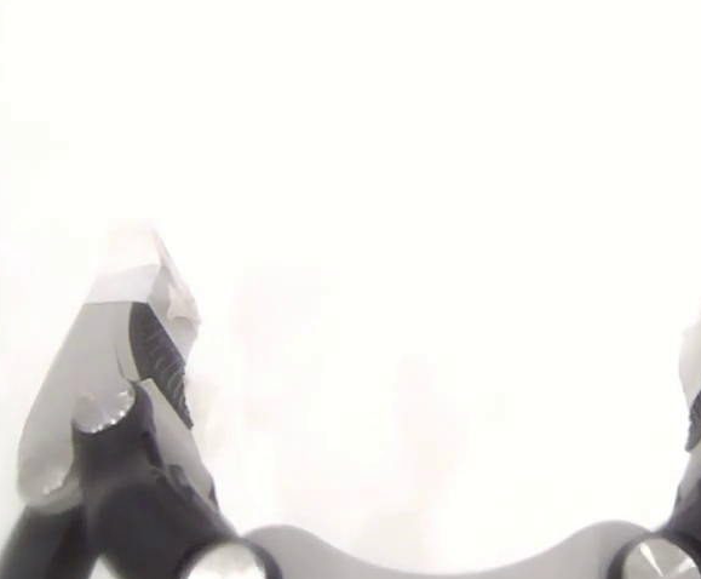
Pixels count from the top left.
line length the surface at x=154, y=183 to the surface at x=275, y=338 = 95 millimetres.
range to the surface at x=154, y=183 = 294 millimetres.
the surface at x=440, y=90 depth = 309 millimetres.
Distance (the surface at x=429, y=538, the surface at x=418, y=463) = 32 millimetres.
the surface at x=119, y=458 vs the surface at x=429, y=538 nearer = The surface at x=119, y=458.
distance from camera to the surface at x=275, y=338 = 285 millimetres.
